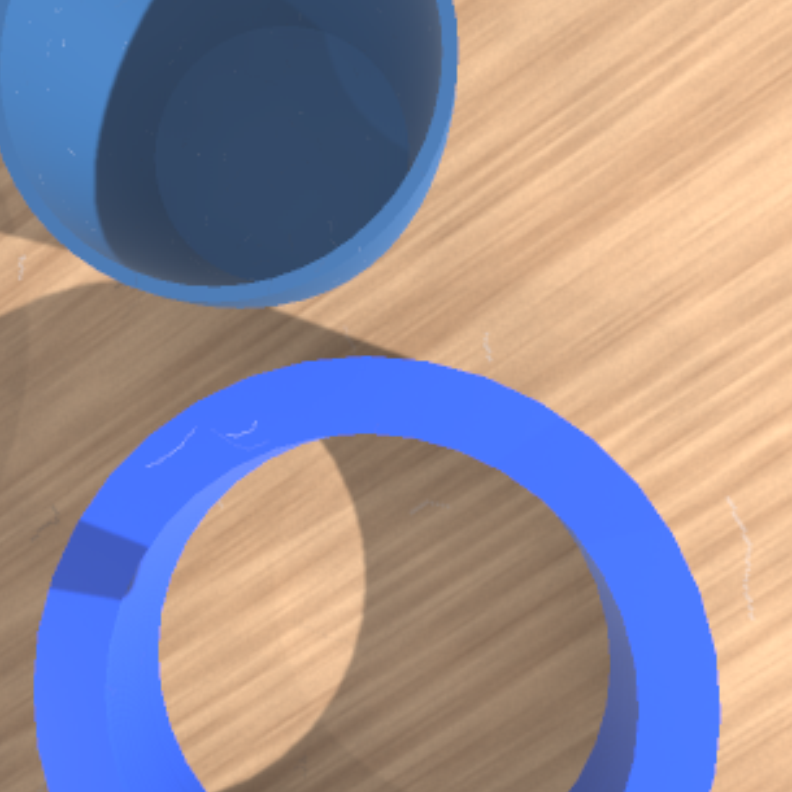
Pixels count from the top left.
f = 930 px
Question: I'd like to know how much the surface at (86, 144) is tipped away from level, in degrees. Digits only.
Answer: 81

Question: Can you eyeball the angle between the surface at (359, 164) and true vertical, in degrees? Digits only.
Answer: 90

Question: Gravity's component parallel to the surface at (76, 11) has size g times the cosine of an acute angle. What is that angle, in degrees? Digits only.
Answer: 6

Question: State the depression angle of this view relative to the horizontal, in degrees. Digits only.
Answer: 86

